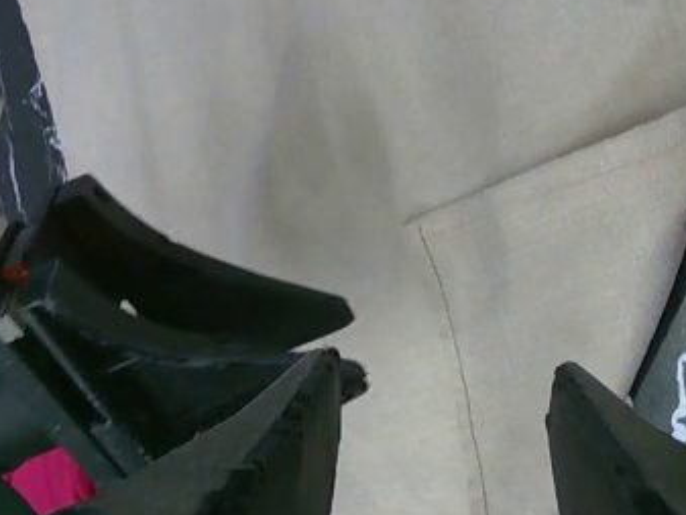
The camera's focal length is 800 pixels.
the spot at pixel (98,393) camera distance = 271 mm.
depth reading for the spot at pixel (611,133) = 285 mm.
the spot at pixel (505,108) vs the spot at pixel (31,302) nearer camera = The spot at pixel (31,302).
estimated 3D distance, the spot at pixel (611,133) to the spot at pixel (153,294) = 187 mm.
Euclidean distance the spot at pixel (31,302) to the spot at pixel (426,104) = 178 mm.
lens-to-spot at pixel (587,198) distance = 292 mm.
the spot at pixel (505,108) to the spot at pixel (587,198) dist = 52 mm.
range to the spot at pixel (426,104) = 347 mm.
